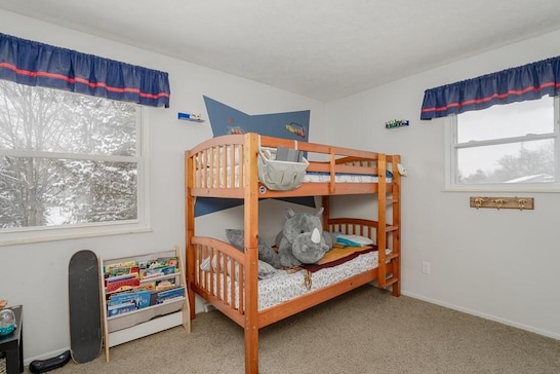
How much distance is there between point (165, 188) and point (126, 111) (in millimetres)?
777

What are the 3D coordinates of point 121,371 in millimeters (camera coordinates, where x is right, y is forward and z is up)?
(-1118, 1911, -1297)

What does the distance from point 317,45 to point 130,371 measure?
118 inches

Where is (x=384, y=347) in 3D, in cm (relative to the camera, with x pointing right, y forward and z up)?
(83, 218, -128)

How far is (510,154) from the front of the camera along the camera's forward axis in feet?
8.46

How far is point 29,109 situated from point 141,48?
1.03 meters

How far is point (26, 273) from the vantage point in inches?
79.1

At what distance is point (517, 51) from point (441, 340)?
102 inches

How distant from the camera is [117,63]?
2.35 meters

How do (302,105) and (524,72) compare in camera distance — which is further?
(302,105)

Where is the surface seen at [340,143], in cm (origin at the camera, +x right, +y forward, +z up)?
(86, 394, 62)

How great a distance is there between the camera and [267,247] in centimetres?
255

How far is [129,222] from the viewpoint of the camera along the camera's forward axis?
2.47 meters

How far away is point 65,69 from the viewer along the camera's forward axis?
2.12 metres

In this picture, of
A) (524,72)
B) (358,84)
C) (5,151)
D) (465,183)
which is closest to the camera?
(5,151)

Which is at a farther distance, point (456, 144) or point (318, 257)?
point (456, 144)

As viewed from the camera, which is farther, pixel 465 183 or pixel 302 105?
pixel 302 105

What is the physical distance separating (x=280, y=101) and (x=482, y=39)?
6.99 ft

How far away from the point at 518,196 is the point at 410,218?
1.00 metres

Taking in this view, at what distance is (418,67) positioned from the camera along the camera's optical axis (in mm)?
2962

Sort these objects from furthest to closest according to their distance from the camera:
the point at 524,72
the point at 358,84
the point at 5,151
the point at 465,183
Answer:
the point at 358,84
the point at 465,183
the point at 524,72
the point at 5,151

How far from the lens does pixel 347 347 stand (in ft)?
7.17

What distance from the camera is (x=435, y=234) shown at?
3007 millimetres
